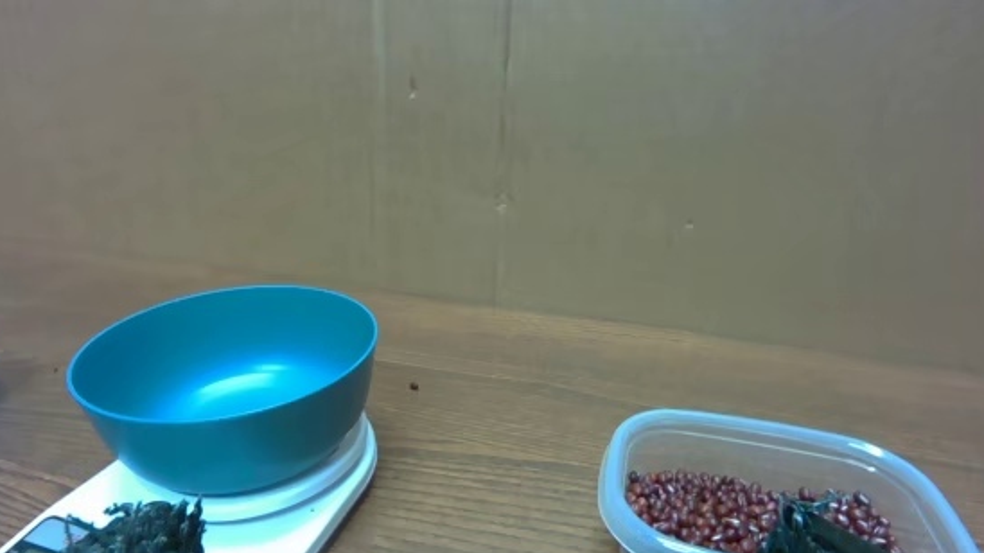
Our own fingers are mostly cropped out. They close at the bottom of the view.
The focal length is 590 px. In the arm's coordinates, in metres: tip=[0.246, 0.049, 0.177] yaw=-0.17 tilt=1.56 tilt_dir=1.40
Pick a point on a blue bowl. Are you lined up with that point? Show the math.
Blue bowl: pixel (218, 383)
Spot straight below the gripper: below the image
Gap right in the image ≈ -0.180 m
Gap up in the image ≈ 0.270 m
Image right, in the arm's axes = (cos(yaw), sin(yaw)) = (cos(-0.17), sin(-0.17)) = (0.986, -0.169)
Image up, in the arm's axes = (-sin(yaw), cos(yaw)) = (0.169, 0.986)
Move = gap right × image right + gap up × image up = -0.180 × (0.986, -0.169) + 0.270 × (0.169, 0.986) = (-0.132, 0.297) m
New position = tip + move = (0.246, 0.049) + (-0.132, 0.297) = (0.114, 0.346) m
Length of the move = √((-0.132)² + 0.297²) = 0.325 m
Lined up (within 0.02 m)? 0.325 ≥ 0.02, so no
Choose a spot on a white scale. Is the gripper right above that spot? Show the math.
White scale: pixel (270, 528)
Spot straight below the gripper: below the image
Gap right in the image ≈ -0.111 m
Gap up in the image ≈ 0.164 m
Image right, in the arm's axes = (cos(yaw), sin(yaw)) = (cos(-0.17), sin(-0.17)) = (0.986, -0.169)
Image up, in the arm's axes = (-sin(yaw), cos(yaw)) = (0.169, 0.986)
Move = gap right × image right + gap up × image up = -0.111 × (0.986, -0.169) + 0.164 × (0.169, 0.986) = (-0.082, 0.180) m
New position = tip + move = (0.246, 0.049) + (-0.082, 0.180) = (0.164, 0.229) m
Length of the move = √((-0.082)² + 0.180²) = 0.198 m
Lined up (within 0.02 m)? 0.198 ≥ 0.02, so no
